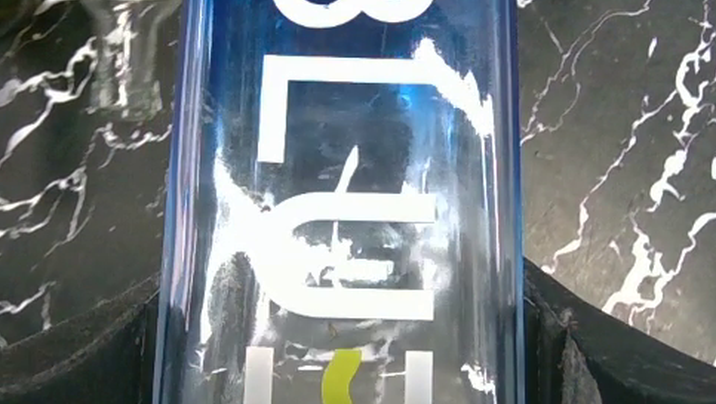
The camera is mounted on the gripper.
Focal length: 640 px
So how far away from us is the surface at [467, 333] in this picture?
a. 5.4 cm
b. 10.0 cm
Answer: b
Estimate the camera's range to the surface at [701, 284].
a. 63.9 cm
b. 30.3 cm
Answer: b
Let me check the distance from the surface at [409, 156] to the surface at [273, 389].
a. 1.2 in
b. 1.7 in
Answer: b
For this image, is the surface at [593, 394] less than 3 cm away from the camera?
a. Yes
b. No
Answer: b
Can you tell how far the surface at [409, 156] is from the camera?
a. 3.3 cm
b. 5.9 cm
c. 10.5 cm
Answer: c
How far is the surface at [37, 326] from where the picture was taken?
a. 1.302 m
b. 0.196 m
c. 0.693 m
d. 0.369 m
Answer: d
